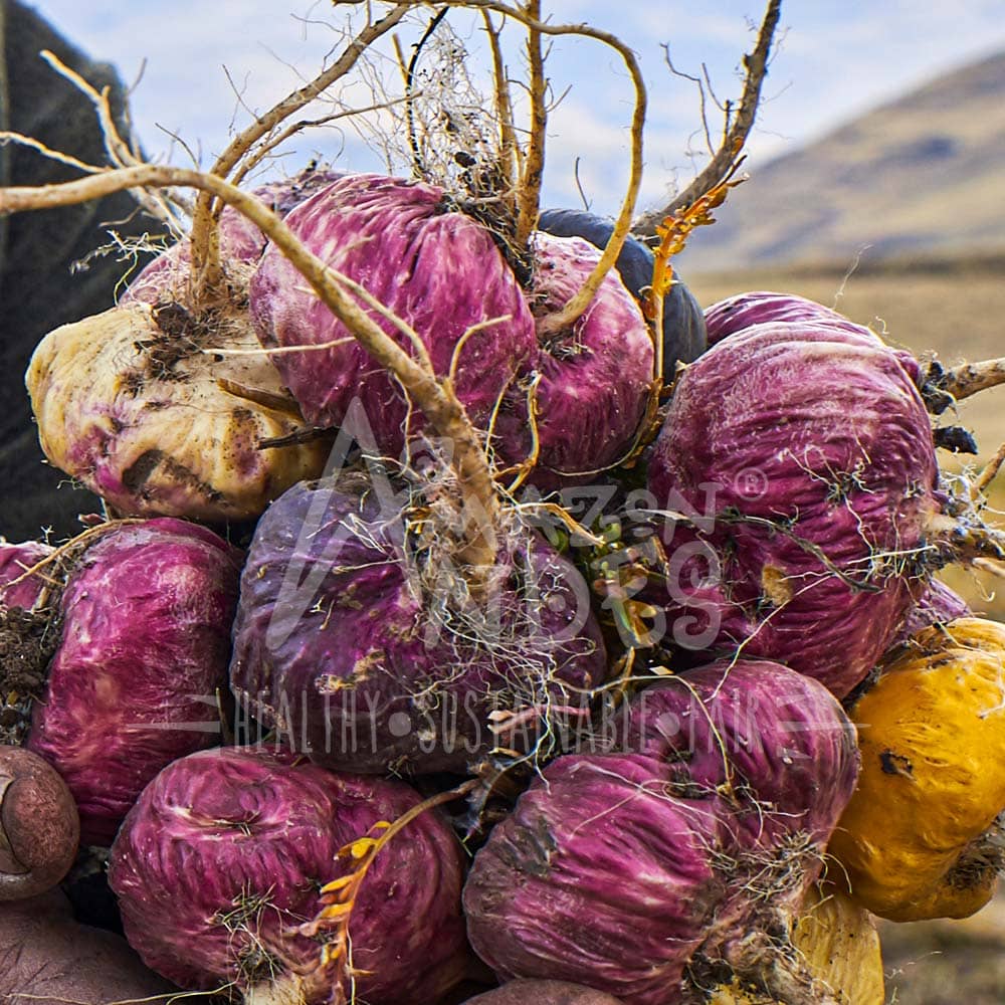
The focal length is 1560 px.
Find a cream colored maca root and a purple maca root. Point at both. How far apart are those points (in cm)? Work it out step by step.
Cream colored maca root: at (168, 412), depth ≈ 25.3 cm
Purple maca root: at (459, 329), depth ≈ 23.1 cm
Difference across the image ≈ 4.9 cm
Depth difference = 25.3 - 23.1 = 2.2 cm
Total distance = sqrt(difference across the image^2 + depth difference^2) = sqrt(4.9^2 + 2.2^2) = 5.4 cm
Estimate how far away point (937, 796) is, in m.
0.250
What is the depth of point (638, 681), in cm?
24.4
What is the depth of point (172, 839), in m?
0.228
